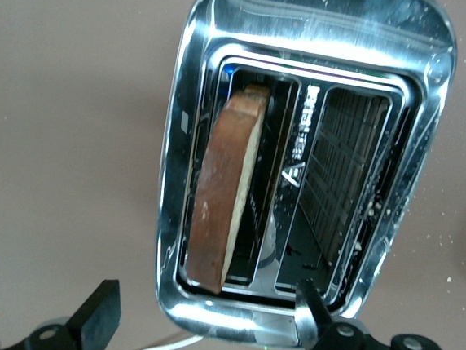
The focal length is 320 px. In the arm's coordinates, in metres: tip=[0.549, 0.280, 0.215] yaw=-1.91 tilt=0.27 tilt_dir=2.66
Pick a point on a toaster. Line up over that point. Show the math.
Toaster: pixel (421, 82)
Going straight down, the gripper lands at: (208, 287)
Gap right in the picture ≈ 0.113 m
Gap up in the picture ≈ 0.098 m
Picture right, in the arm's axes = (cos(yaw), sin(yaw)) = (cos(-1.91), sin(-1.91)) = (-0.333, -0.943)
Picture up, in the arm's axes = (-sin(yaw), cos(yaw)) = (0.943, -0.333)
Move = gap right * picture right + gap up * picture up = 0.113 * (-0.333, -0.943) + 0.098 * (0.943, -0.333) = (0.055, -0.139) m
Goal = tip + move = (0.549, 0.280) + (0.055, -0.139) = (0.604, 0.141) m
Length of the move = sqrt(0.055^2 + (-0.139)^2) = 0.149 m
Lined up before the move (within 0.02 m)? 0.149 >= 0.02, so no
